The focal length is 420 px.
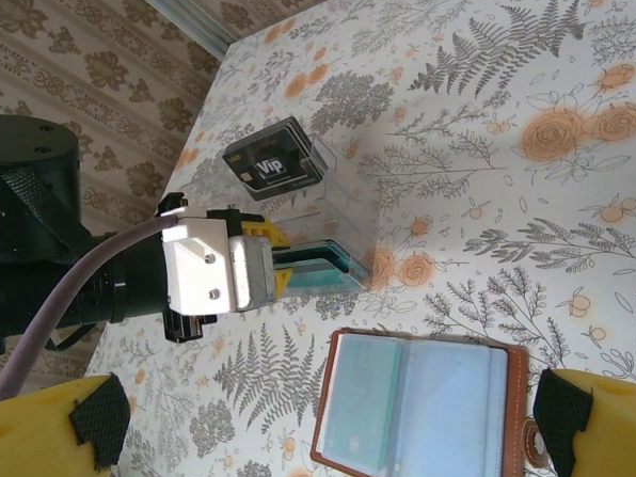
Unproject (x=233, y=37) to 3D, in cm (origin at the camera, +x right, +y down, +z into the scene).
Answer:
(-17.1, -40.4, 83.3)

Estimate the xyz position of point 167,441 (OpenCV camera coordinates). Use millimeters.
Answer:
(-169, 227, 469)

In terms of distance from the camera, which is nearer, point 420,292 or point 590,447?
point 590,447

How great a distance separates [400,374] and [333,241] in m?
0.11

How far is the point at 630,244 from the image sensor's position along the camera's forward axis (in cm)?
24.3

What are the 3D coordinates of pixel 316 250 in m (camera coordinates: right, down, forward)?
(-0.001, 0.010, 0.342)

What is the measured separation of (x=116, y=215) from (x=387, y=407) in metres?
0.64

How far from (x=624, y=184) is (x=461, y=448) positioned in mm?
196

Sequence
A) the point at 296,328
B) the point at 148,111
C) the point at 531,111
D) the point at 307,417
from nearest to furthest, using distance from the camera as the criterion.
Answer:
the point at 531,111 → the point at 307,417 → the point at 296,328 → the point at 148,111

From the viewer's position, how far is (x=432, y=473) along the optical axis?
0.26 m

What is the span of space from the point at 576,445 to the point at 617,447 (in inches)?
0.48

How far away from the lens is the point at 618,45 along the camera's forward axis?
0.960ft

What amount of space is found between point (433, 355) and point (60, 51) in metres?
0.74

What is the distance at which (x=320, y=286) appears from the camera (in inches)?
15.09

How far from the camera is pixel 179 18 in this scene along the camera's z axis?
787 mm

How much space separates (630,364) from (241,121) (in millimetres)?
572

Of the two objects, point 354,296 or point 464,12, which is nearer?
point 354,296

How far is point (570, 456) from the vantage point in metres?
0.08

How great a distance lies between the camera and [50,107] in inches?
26.51

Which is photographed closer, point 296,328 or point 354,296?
point 354,296

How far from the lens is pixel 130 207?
2.533ft

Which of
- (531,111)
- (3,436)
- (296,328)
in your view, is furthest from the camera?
(296,328)

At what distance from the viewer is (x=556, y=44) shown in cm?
32.7
